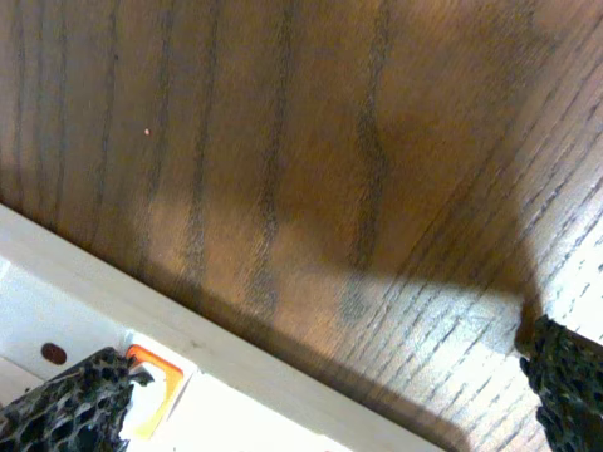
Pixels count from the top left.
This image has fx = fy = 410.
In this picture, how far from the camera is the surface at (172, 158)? 10.3 centimetres
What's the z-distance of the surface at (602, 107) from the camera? 7.7 centimetres
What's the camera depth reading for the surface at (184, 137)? 10.1 centimetres
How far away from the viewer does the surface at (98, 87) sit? 10.1 centimetres
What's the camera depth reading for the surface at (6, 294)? 10.2 centimetres
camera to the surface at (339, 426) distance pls 10.5 centimetres
